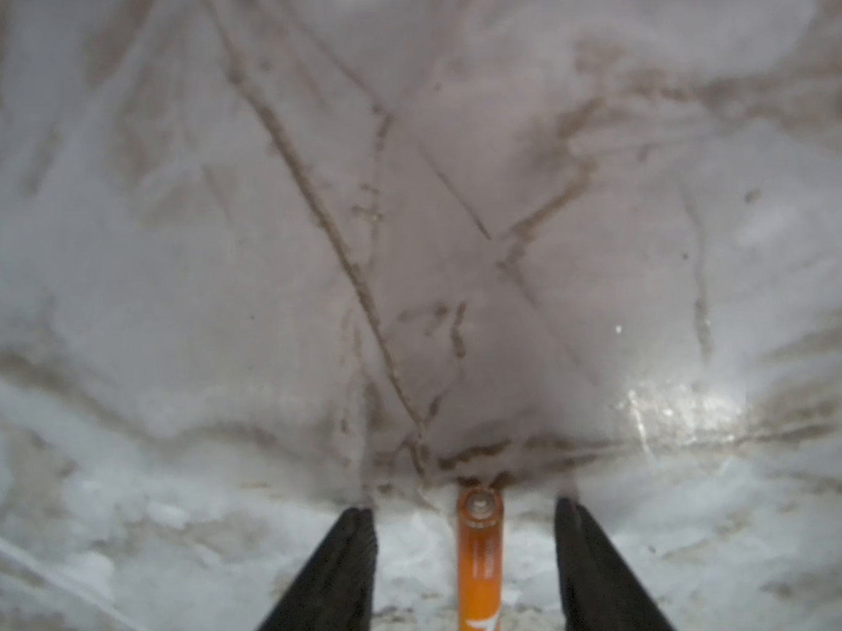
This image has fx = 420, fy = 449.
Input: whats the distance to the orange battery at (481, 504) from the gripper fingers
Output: Roughly 1.0 cm.
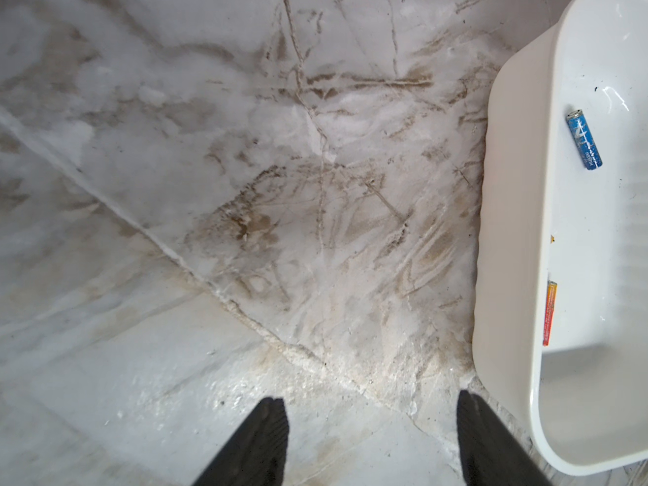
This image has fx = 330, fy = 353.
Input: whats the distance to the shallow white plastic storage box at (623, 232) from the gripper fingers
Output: Roughly 26.4 cm.
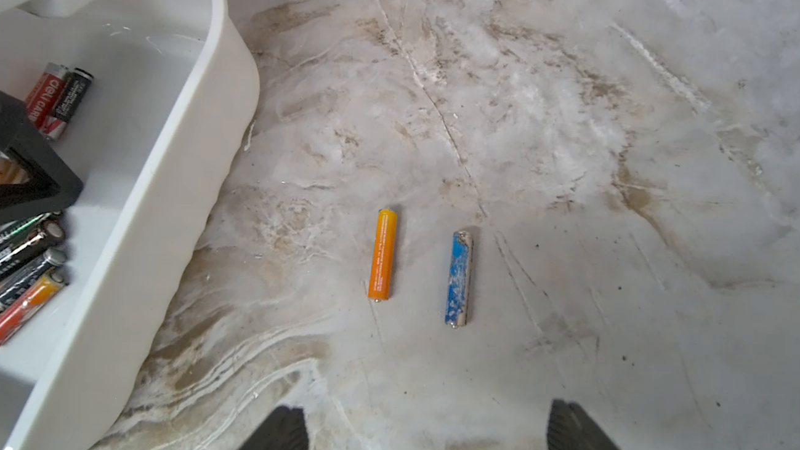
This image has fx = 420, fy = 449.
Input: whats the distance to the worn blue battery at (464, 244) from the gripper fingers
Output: Roughly 11.5 cm.
